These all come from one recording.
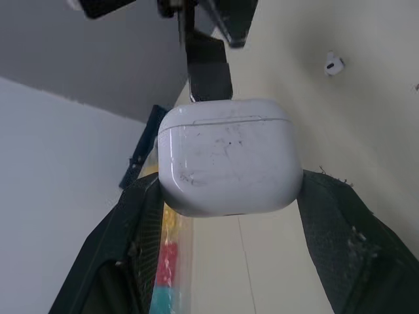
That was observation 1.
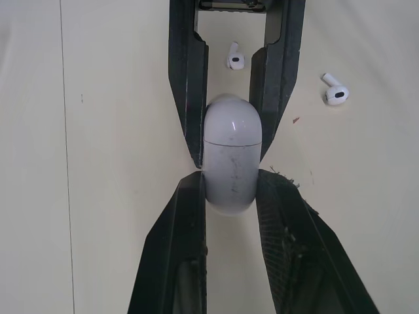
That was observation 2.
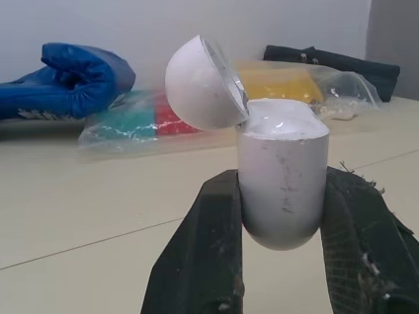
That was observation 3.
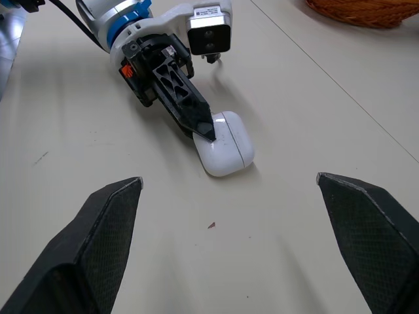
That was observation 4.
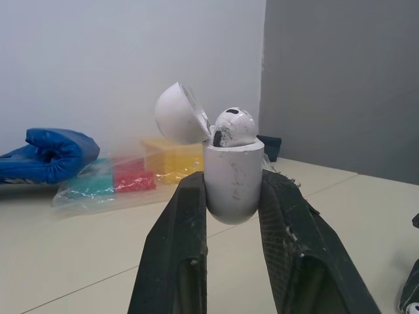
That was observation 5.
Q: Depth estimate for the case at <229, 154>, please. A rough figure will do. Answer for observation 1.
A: 0.09 m
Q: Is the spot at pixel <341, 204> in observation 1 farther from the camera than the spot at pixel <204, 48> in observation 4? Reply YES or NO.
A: NO
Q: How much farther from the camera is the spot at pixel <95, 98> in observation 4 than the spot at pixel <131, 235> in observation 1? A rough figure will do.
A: 0.21 m
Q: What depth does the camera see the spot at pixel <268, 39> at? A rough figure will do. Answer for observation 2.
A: 0.10 m
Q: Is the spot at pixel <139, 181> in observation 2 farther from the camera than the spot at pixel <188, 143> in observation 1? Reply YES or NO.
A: YES
